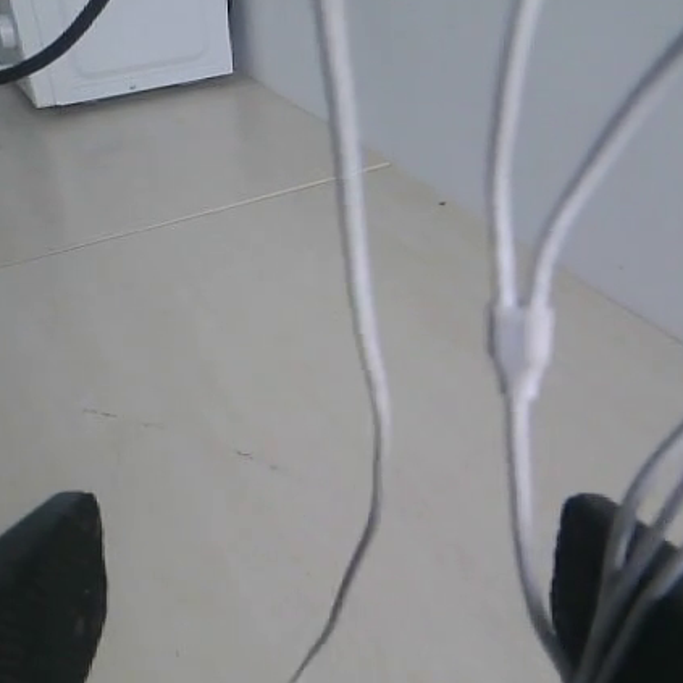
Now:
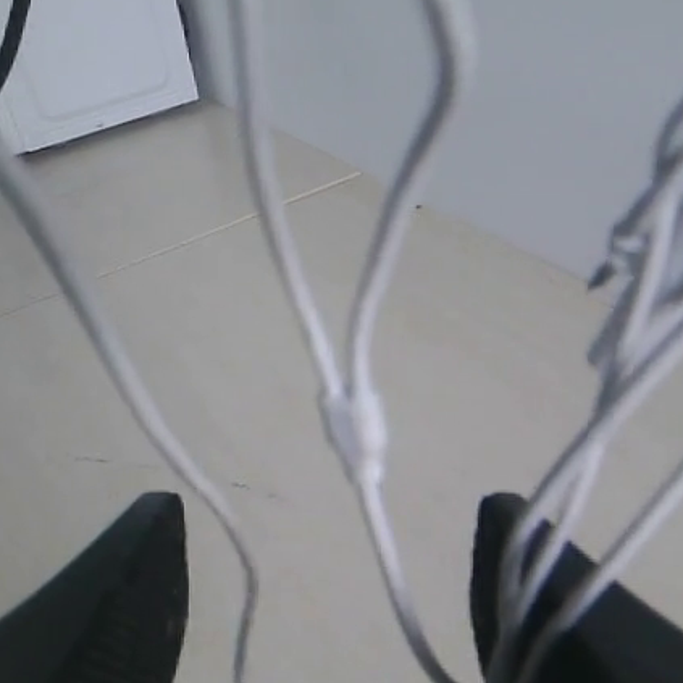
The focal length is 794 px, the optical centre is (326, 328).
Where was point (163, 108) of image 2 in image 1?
[197, 78]
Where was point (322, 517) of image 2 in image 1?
[322, 494]
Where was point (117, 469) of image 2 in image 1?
[121, 424]
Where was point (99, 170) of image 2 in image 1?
[127, 131]
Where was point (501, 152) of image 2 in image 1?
[535, 157]
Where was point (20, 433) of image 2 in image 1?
[27, 379]
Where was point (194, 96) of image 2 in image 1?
[229, 69]
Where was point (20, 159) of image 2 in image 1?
[49, 111]
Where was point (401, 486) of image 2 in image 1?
[403, 473]
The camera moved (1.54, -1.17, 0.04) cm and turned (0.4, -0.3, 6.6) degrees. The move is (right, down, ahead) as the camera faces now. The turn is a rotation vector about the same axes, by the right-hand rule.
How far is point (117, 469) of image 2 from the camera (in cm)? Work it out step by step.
Same point in image 1: (121, 424)
Lens distortion: small
With the camera's turn undone = (121, 424) rotated by (-0.4, 0.3, -6.6) degrees = (138, 452)
Parallax in x = 138 - 117 = 21 px
Pixels from centre = 138 - 326 = -188 px
Depth = (focal length · move right - pixels from centre · move ahead) / parallax = (794 · 1.54 - (-188) · 0.04) / 21 = (1222.76 - (-7.52)) / 21 = 1230.28 / 21 = 58.6 cm
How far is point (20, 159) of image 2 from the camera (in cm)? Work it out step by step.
Same point in image 1: (49, 111)
Lens distortion: small
With the camera's turn undone = (49, 111) rotated by (-0.4, 0.3, -6.6) degrees = (31, 150)
Parallax in x = 31 - 20 = 11 px
Pixels from centre = 31 - 326 = -295 px
Depth = (focal length · move right - pixels from centre · move ahead) / parallax = (794 · 1.54 - (-295) · 0.04) / 11 = (1222.76 - (-11.8)) / 11 = 1234.56 / 11 = 112.2 cm
